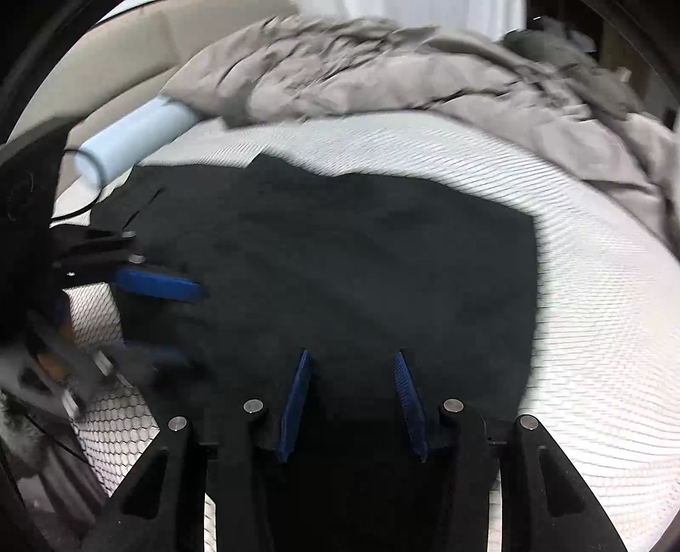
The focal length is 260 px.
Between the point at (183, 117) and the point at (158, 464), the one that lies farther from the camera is the point at (183, 117).
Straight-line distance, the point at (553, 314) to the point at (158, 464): 0.242 m.
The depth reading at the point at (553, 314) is 0.151 m.
